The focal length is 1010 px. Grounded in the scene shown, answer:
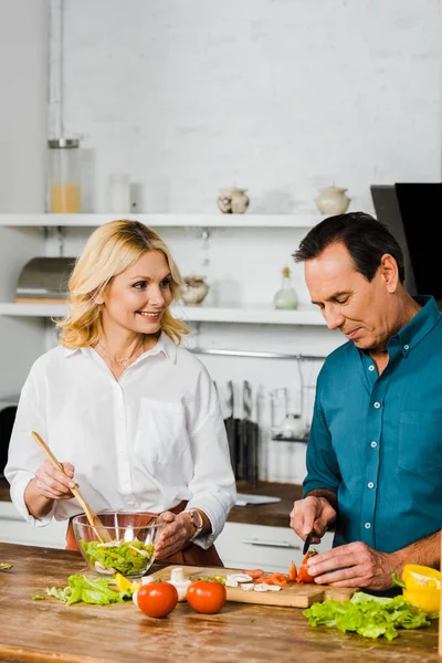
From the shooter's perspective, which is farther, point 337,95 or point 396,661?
point 337,95

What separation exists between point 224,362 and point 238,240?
599 mm

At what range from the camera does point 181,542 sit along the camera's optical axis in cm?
270

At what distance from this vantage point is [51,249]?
519cm

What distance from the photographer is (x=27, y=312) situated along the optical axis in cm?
478

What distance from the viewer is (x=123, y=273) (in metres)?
2.87

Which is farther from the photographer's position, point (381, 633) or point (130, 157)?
point (130, 157)

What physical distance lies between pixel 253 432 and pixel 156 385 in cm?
186

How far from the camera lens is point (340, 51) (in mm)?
4645

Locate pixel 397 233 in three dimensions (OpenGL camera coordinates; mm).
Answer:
(743, 412, -4262)

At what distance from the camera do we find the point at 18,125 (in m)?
4.91

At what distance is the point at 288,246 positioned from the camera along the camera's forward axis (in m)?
4.78

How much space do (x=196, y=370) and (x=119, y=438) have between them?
301 mm

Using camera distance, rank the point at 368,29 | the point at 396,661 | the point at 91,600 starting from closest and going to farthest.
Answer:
the point at 396,661 < the point at 91,600 < the point at 368,29

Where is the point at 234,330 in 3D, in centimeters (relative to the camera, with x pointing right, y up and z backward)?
(7, 0, -491)

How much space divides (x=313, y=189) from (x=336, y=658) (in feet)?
10.2

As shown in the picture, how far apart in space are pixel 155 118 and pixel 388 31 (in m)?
1.19

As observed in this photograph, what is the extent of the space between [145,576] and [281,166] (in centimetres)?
276

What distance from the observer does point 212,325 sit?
4926 millimetres

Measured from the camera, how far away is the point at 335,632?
203 centimetres

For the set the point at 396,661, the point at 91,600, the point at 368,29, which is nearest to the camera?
the point at 396,661

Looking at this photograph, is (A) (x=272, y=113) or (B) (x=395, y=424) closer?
(B) (x=395, y=424)

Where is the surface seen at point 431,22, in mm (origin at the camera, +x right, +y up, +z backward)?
(937, 1375, -4500)
